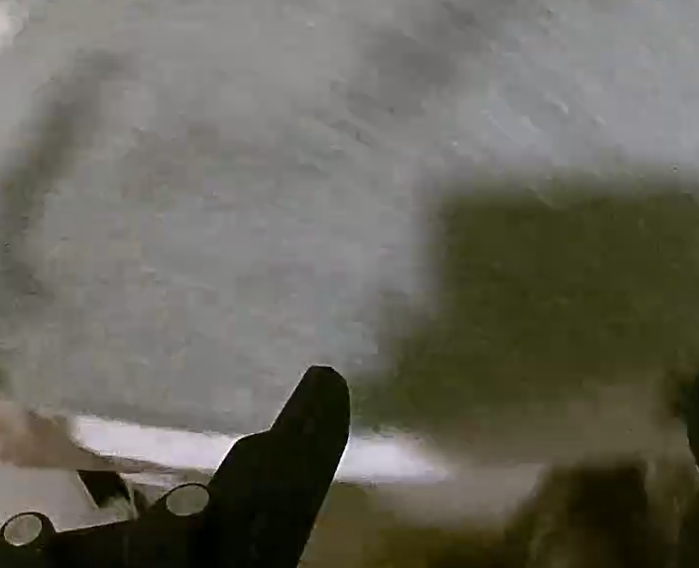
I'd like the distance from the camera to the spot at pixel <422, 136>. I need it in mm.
114 millimetres, roughly.
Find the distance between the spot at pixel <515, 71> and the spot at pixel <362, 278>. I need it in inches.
Best guess: 2.2 inches.
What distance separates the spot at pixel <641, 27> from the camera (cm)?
About 8.6 centimetres from the camera.
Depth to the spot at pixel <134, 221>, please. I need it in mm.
About 165 millimetres from the camera.
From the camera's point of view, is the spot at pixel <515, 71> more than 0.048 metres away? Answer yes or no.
Yes.
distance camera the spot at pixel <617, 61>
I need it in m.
Estimated at 0.091 metres.
